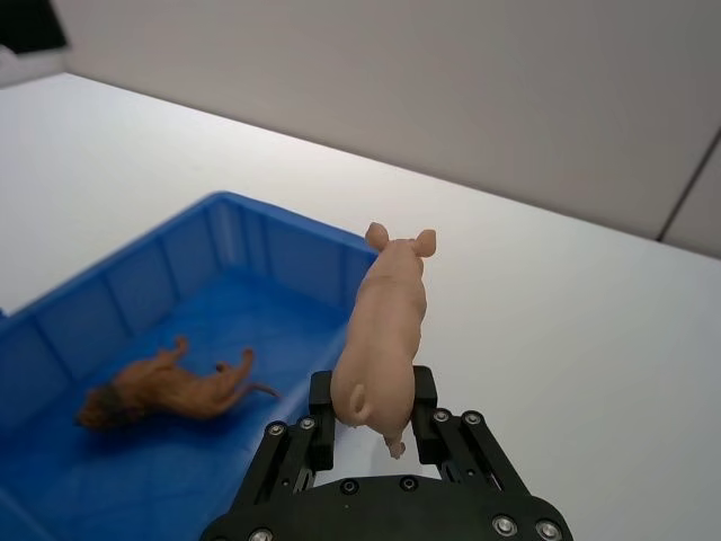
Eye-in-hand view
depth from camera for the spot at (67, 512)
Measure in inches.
9.4
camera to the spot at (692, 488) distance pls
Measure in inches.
10.3
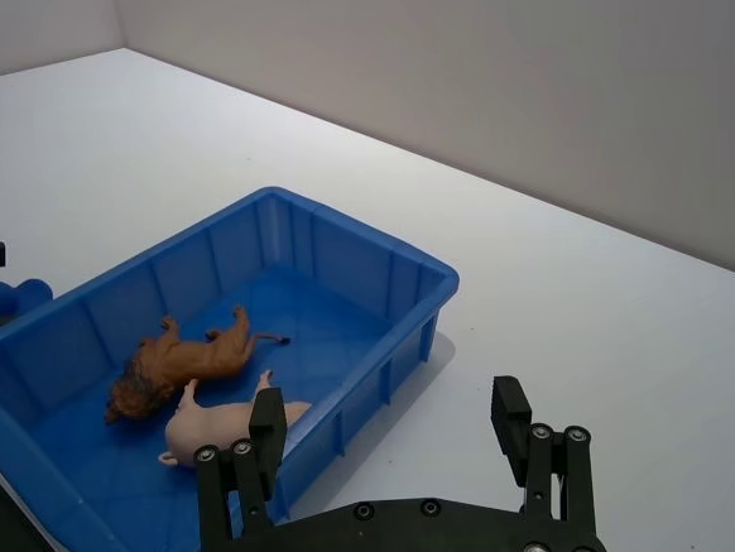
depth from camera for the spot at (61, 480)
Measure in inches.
8.5
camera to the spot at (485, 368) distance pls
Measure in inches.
14.1
